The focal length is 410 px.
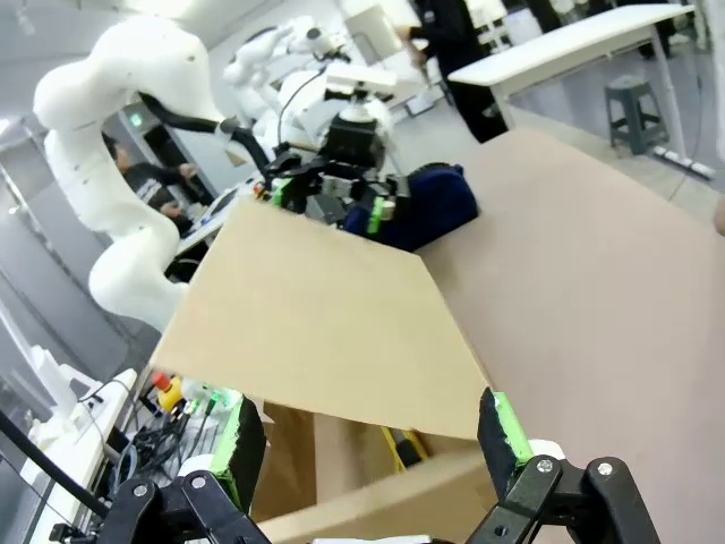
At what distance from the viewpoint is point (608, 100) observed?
2.006 metres

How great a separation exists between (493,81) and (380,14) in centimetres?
461.6

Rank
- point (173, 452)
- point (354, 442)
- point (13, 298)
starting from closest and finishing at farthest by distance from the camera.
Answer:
point (354, 442) → point (173, 452) → point (13, 298)

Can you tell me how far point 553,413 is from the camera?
0.288 metres

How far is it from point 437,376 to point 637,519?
0.171 m

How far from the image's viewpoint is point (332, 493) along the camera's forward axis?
0.337 meters

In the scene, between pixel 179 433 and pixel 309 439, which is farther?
pixel 179 433

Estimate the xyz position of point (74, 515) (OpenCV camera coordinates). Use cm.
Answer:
(-52.8, 42.7, 53.2)

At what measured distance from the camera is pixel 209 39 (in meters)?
4.291

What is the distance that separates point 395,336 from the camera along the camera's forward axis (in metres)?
0.264

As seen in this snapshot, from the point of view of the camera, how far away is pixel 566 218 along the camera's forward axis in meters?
0.468

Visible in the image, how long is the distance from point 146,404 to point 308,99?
836mm

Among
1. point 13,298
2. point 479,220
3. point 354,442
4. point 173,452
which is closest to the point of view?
point 354,442

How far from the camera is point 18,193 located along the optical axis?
93.59 inches

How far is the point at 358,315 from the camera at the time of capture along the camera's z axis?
0.265 m

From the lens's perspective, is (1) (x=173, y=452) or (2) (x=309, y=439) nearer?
(2) (x=309, y=439)

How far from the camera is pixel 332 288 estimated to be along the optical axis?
280 millimetres

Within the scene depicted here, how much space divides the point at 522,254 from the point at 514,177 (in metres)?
0.217

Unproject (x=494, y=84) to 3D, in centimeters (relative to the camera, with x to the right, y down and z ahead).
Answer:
(48.8, -72.9, 135.2)

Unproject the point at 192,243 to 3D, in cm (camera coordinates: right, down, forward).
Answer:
(-92.1, -20.9, 209.6)

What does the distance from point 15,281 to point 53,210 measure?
2.594ft

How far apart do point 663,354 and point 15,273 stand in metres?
3.596
